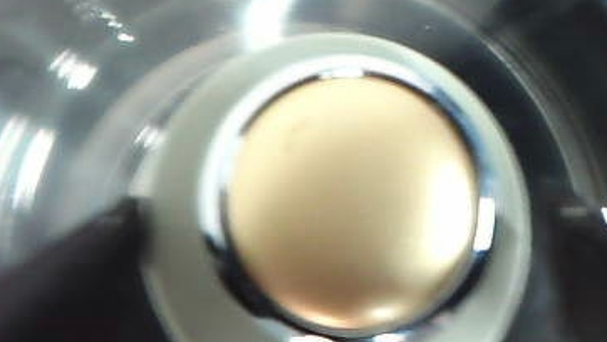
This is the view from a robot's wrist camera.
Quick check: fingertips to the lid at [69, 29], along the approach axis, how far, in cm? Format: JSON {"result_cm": 8.0}
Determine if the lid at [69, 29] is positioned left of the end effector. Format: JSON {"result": true}
